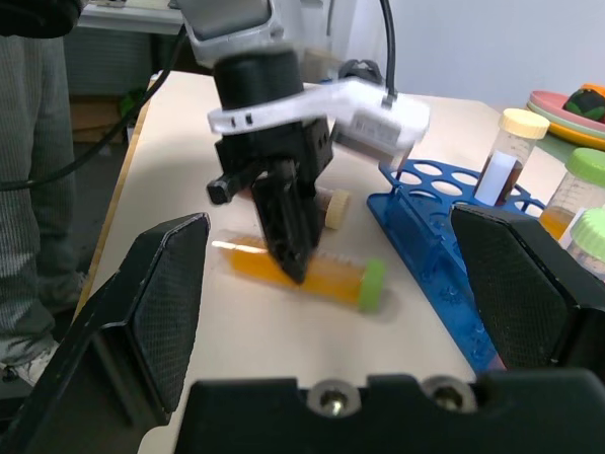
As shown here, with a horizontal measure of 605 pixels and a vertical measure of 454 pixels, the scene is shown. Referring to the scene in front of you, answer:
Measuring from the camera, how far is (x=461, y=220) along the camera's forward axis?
99 mm

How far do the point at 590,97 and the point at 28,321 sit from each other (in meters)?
1.095

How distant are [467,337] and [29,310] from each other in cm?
85.9

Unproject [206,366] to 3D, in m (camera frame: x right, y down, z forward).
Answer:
(-0.052, 0.075, 0.216)

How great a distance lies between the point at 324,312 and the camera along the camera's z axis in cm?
25.9

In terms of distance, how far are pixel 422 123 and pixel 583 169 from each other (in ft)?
0.395

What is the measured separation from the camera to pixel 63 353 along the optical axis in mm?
57

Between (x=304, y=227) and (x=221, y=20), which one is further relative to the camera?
(x=304, y=227)

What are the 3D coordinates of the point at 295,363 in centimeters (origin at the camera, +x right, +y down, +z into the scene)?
(-0.4, 7.6, 22.6)

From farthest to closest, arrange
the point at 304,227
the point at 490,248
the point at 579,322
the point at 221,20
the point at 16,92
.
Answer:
the point at 16,92 → the point at 304,227 → the point at 221,20 → the point at 490,248 → the point at 579,322

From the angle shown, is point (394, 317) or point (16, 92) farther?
point (16, 92)

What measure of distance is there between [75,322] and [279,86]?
0.178 meters

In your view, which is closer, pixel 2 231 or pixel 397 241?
pixel 397 241

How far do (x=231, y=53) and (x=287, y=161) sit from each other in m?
0.063

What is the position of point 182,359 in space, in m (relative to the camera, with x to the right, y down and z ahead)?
(-0.023, 0.026, 0.079)

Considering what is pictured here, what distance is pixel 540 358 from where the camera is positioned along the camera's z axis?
6.9 centimetres

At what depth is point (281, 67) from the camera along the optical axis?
21.1cm

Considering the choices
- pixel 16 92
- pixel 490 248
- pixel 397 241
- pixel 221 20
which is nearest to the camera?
pixel 490 248

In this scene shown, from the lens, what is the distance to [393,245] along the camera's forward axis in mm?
330

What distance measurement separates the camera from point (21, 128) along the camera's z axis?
23.44 inches

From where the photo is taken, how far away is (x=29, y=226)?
70.3cm

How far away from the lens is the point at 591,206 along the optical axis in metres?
0.253

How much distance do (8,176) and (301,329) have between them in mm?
602
